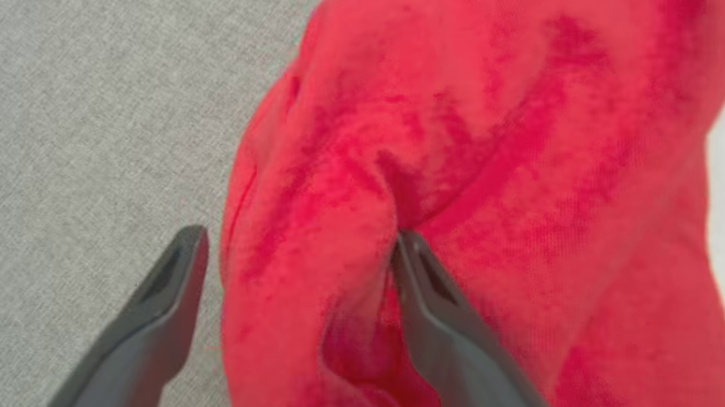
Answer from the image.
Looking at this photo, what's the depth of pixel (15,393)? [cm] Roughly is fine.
Approx. 14 centimeters.
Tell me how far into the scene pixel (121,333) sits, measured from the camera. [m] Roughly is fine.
Approx. 0.07 meters.
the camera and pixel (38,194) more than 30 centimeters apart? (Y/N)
N.
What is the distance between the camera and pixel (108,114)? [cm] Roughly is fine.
Approx. 17 centimeters.
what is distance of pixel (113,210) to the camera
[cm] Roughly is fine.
Approx. 16 centimeters.
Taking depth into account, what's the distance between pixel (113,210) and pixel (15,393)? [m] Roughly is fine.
Approx. 0.07 meters.
